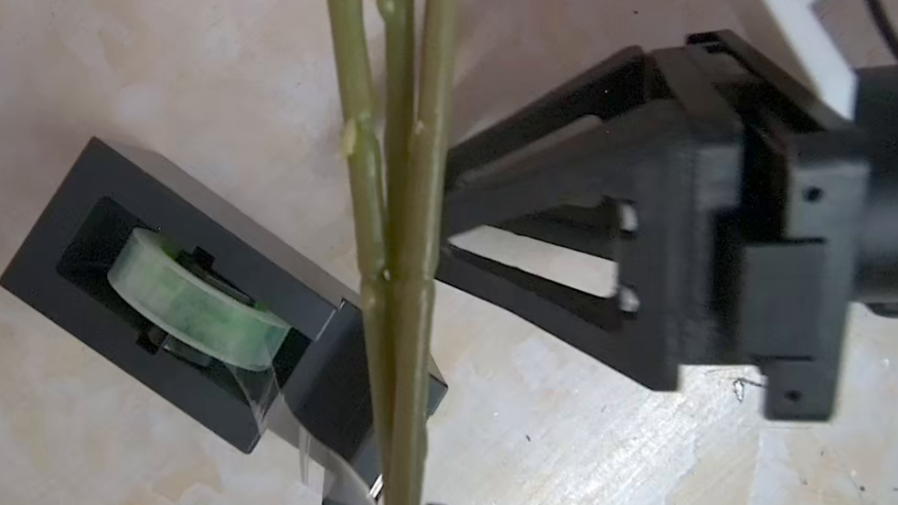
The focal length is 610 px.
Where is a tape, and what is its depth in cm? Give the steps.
Position in the image: (226, 329)
Endpoints: (118, 255), (272, 359)
Size in the image = sqrt((272 - 118)^2 + (359 - 255)^2) = 186 px
Physical size: about 4.5 cm
Distance from the camera = focal length * physical size / size in the image = 610 * 4.5 / 186 = 14.8 cm
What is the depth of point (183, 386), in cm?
15.8
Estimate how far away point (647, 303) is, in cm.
14.4
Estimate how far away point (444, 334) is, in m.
0.219
